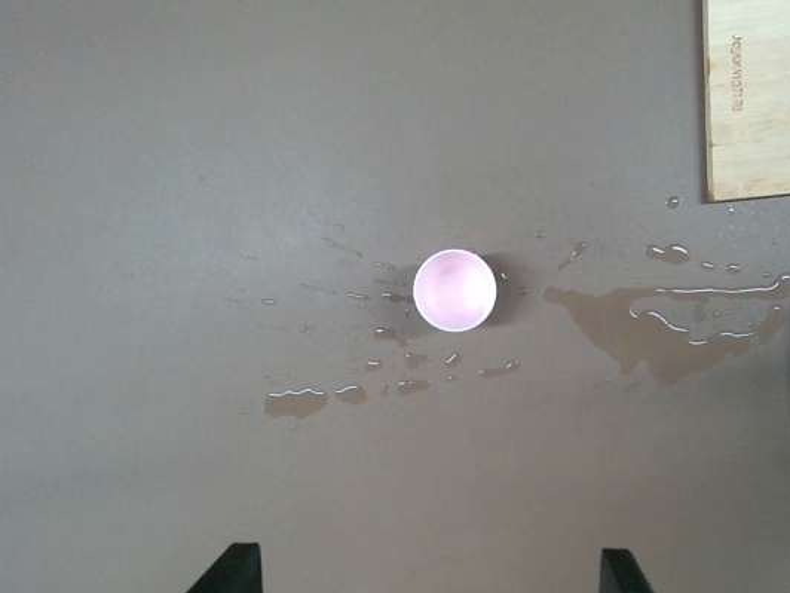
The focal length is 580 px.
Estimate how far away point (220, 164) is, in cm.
59.8
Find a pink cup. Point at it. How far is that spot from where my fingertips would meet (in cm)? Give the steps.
Where the fingertips would meet: pixel (431, 580), depth ~ 16.4 cm
Pink cup: pixel (455, 286), depth ~ 59.7 cm
Ahead = object depth - fingertip depth = 59.7 - 16.4 = 43.3 cm
Right of the fingertips ~ -0.3 cm
Down from the fingertips ~ -14.2 cm
Straight-line distance = sqrt(ahead**2 + right**2 + down**2) = sqrt(43.3**2 + (-0.3)**2 + (-14.2)**2) = 45.6 cm
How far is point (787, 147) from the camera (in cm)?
57.5
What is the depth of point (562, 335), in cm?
62.6
